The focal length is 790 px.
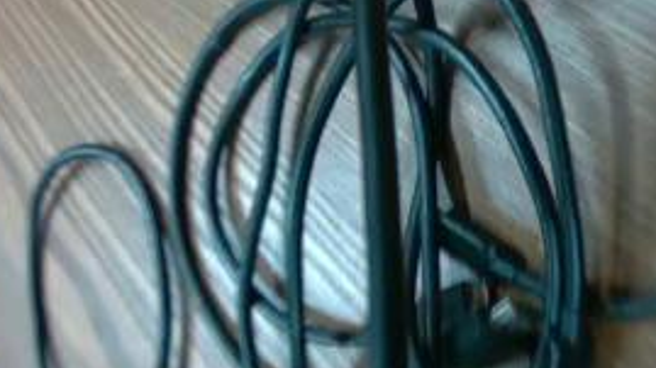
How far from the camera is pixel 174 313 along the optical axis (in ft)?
1.113

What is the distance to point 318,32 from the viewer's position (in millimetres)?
281

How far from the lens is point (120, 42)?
359 mm

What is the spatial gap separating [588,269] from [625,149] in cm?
3.6

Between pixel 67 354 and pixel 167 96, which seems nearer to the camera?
pixel 167 96

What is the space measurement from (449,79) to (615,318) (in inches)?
3.52

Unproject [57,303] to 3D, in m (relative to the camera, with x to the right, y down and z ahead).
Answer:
(-0.124, 0.056, 0.396)

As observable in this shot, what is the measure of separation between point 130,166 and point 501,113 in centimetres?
18.4

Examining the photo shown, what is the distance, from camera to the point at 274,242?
30.0cm

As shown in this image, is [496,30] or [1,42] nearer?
[496,30]

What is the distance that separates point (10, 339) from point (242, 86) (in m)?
0.209

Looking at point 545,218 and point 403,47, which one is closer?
point 545,218

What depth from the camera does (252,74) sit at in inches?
11.78

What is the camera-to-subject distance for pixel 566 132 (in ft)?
0.684

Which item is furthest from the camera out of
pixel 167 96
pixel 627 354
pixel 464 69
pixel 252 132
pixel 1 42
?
pixel 1 42

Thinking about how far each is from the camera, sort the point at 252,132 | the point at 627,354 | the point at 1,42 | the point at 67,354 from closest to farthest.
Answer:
the point at 627,354 < the point at 252,132 < the point at 67,354 < the point at 1,42

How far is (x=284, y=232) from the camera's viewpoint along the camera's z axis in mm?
282

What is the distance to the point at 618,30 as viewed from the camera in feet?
0.684

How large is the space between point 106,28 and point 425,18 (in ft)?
0.578

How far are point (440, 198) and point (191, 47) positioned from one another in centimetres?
13.2

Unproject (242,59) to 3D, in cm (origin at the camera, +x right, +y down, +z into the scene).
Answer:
(-3.1, -4.7, 30.9)

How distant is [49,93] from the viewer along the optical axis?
0.396 m

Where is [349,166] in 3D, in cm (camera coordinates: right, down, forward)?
(0.9, -0.6, 27.4)
